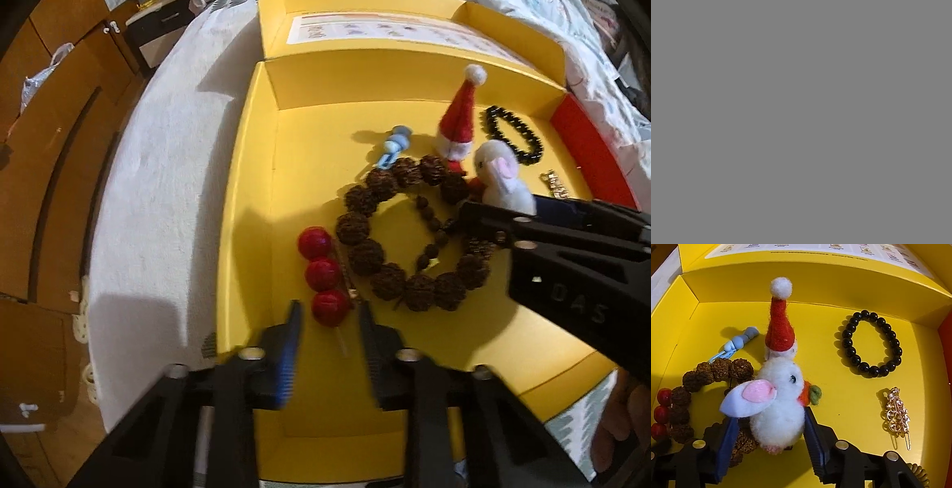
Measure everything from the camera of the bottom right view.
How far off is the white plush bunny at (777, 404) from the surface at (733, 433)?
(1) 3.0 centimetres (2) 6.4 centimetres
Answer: 1
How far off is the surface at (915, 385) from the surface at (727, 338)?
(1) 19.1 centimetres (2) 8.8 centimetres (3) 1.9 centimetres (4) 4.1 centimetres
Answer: 1
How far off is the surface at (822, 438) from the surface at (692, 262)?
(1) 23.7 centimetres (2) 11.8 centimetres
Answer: 1
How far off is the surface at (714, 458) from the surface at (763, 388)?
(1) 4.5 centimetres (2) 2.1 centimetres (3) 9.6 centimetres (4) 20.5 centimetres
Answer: 1
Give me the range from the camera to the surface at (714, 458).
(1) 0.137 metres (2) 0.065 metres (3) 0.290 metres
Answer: 2
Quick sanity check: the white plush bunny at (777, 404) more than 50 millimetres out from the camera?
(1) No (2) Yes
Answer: 2
